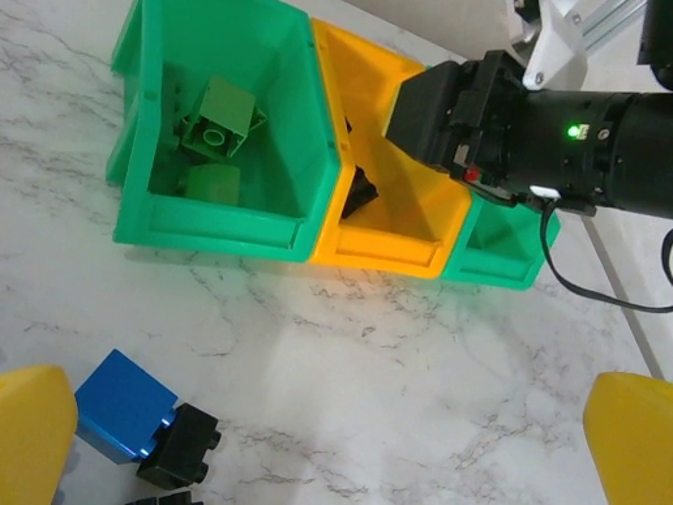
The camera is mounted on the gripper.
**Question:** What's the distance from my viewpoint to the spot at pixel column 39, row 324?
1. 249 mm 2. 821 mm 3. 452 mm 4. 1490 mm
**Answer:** 1

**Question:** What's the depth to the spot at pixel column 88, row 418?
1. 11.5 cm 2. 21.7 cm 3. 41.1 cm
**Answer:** 2

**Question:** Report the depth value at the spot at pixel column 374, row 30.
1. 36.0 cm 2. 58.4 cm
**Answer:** 2

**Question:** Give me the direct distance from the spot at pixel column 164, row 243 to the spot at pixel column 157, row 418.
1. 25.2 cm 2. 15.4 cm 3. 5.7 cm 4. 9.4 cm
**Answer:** 4

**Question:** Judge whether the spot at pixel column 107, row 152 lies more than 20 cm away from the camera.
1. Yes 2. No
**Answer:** 1

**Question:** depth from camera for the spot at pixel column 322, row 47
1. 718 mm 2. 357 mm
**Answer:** 2

